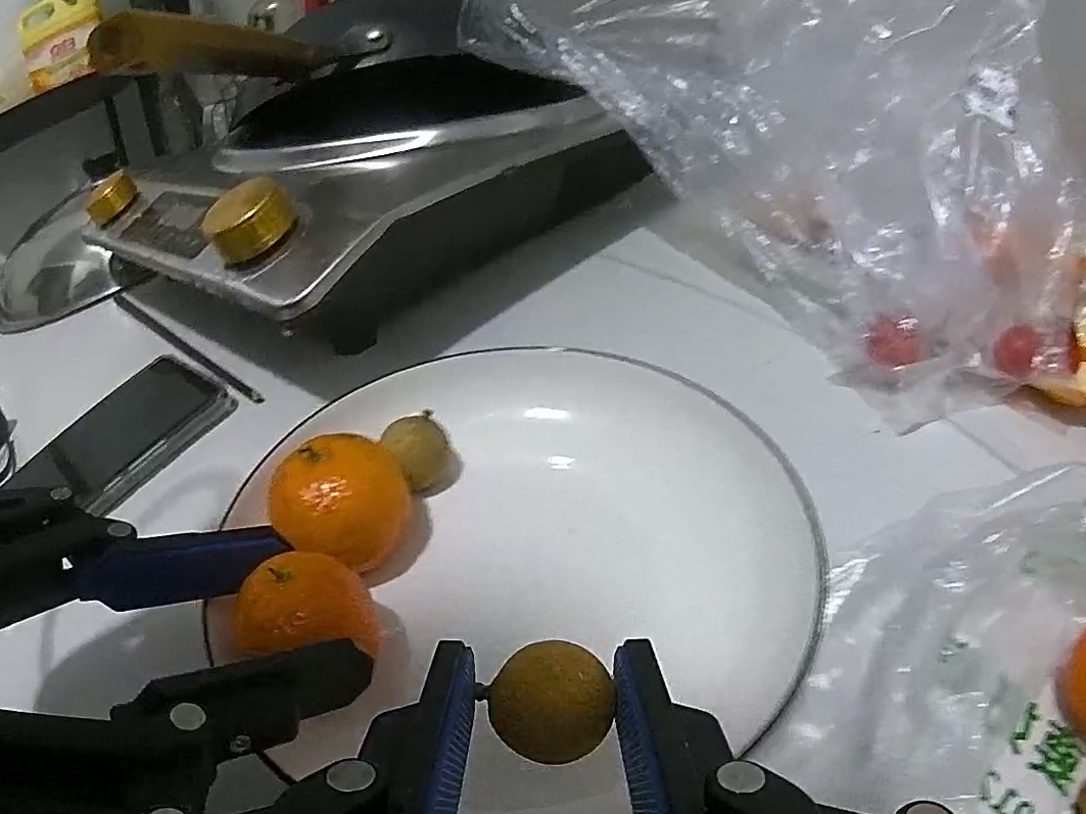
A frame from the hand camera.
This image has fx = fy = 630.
lens-to-small brown fruit at (553, 700) distance:
4.3 inches
breadth of the small brown fruit at (553, 700):
0.9 inches
